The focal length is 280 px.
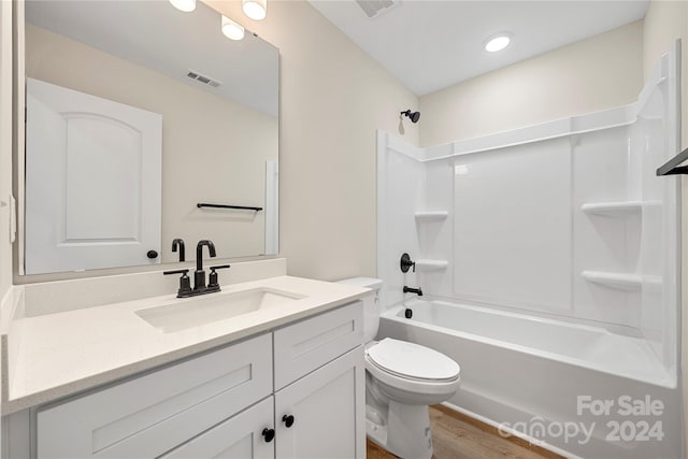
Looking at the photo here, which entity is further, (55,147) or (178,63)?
(178,63)

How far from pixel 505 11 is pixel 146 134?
208 centimetres

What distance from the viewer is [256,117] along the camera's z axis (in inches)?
55.0

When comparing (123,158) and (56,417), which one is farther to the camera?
(123,158)

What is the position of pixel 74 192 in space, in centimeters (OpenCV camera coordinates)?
(-87, -12, 90)

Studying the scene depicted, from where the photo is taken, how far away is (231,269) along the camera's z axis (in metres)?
1.26

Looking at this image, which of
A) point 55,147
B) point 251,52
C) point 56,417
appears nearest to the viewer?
point 56,417

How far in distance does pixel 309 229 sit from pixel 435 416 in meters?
1.41

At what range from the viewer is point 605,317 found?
1.86 m

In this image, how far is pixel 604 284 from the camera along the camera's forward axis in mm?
1846

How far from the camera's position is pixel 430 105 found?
2.70 m

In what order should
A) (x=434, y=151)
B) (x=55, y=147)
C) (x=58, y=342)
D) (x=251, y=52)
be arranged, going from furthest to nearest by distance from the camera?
1. (x=434, y=151)
2. (x=251, y=52)
3. (x=55, y=147)
4. (x=58, y=342)

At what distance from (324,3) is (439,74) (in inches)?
46.7

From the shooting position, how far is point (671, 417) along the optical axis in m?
1.23

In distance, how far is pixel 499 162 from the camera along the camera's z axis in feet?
7.54

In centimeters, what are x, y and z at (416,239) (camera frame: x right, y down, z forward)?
(69, 9, 265)

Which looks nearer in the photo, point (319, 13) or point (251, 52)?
point (251, 52)

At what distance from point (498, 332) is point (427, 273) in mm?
754

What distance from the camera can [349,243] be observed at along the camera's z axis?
194cm

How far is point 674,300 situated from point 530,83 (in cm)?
174

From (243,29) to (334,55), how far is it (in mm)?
681

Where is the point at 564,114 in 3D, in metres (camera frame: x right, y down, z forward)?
(1.62, -0.84, 2.04)

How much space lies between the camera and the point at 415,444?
138cm
